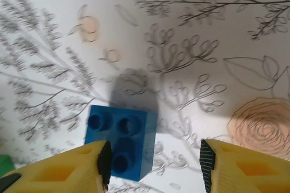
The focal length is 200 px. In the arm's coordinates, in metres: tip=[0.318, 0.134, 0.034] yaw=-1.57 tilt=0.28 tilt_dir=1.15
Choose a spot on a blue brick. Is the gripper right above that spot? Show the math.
Blue brick: pixel (122, 144)
Going straight down, the gripper lands at: (166, 120)
Error right in the picture ≈ -0.019 m
Error up in the picture ≈ -0.004 m
Picture right, in the arm's axes = (cos(yaw), sin(yaw)) = (cos(-1.57), sin(-1.57)) = (0.001, -1.000)
Picture up, in the arm's axes = (-sin(yaw), cos(yaw)) = (1.000, 0.001)
Move = error right · picture right + error up · picture up = -0.019 · (0.001, -1.000) + (-0.004) · (1.000, 0.001) = (-0.004, 0.019) m
New position = tip + move = (0.318, 0.134) + (-0.004, 0.019) = (0.314, 0.153) m
Distance to move = √((-0.004)² + 0.019²) = 0.019 m
Lined up (within 0.02 m)? 0.019 < 0.02, so yes
